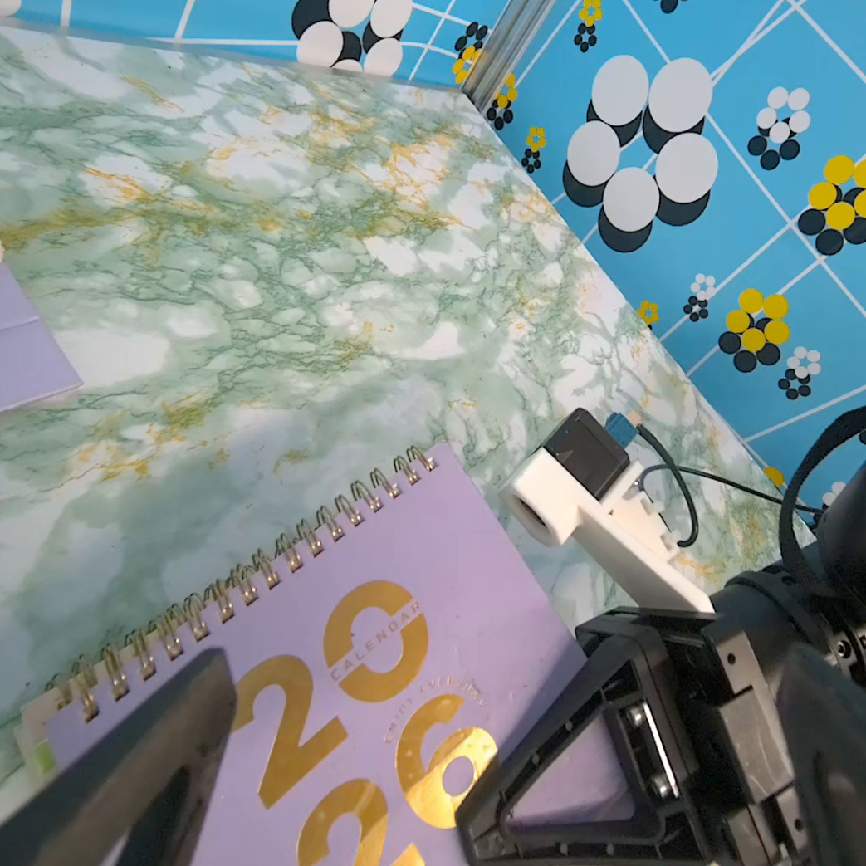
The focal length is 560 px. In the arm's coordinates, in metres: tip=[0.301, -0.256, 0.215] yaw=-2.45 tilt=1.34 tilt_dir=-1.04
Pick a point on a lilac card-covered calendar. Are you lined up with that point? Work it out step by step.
Lilac card-covered calendar: pixel (394, 638)
Where the gripper would land if it went straight down: (254, 817)
Offset right in the picture ≈ 0.028 m
Offset up in the picture ≈ 0.047 m
Picture right, in the arm's axes = (cos(yaw), sin(yaw)) = (cos(-2.45), sin(-2.45)) = (-0.770, -0.638)
Picture up, in the arm's axes = (-sin(yaw), cos(yaw)) = (0.638, -0.770)
Move = offset right × picture right + offset up × picture up = 0.028 × (-0.770, -0.638) + 0.047 × (0.638, -0.770) = (0.008, -0.054) m
Target = tip + move = (0.301, -0.256) + (0.008, -0.054) = (0.309, -0.310) m
Distance to move = √(0.008² + (-0.054)²) = 0.055 m
Lined up (within 0.02 m)? 0.055 ≥ 0.02, so no
